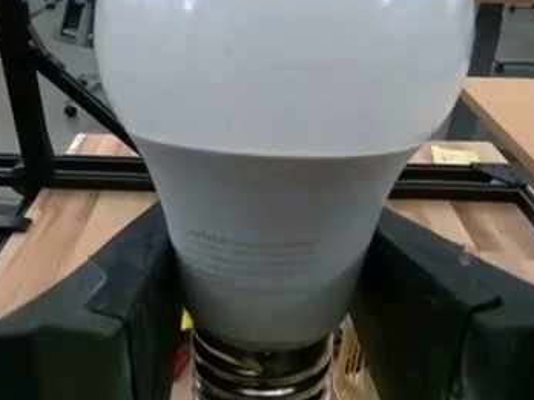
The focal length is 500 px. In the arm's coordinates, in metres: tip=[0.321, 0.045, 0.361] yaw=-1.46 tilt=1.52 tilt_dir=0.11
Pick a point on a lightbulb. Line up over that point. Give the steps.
Lightbulb: at (283, 25)
Where the gripper would land: below the image
Gap right in the image ≈ -0.002 m
Gap up in the image ≈ -0.033 m, after correcting for the viewing angle (in raw pixels, the point is above the landing spot)
Image right, in the arm's axes = (cos(yaw), sin(yaw)) = (cos(-1.46), sin(-1.46)) = (0.111, -0.994)
Image up, in the arm's axes = (-sin(yaw), cos(yaw)) = (0.994, 0.111)
Move = gap right · image right + gap up · image up = -0.002 · (0.111, -0.994) + (-0.033) · (0.994, 0.111) = (-0.033, -0.002) m
Goal = tip + move = (0.321, 0.045) + (-0.033, -0.002) = (0.288, 0.043) m
Length of the move = √((-0.033)² + (-0.002)²) = 0.033 m
Lined up to begin with (within 0.02 m)? 0.033 ≥ 0.02, so no
